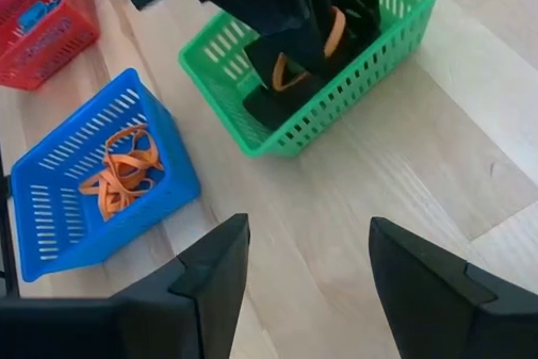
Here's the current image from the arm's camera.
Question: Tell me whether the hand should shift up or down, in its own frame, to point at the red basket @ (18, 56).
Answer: Up.

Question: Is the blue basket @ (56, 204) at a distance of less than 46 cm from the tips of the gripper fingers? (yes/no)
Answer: Yes.

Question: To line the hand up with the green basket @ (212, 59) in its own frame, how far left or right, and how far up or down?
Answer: Left by 6.1 cm, up by 4.2 cm.

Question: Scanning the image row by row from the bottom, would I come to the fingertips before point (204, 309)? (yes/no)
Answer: No.

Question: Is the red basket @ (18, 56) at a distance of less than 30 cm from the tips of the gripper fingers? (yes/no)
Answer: No.

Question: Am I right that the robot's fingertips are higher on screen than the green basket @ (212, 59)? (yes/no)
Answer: No.

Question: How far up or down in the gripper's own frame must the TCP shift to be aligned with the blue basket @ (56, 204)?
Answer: Down by 8.4 cm.

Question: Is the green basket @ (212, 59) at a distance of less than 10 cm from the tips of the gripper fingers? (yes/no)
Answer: No.

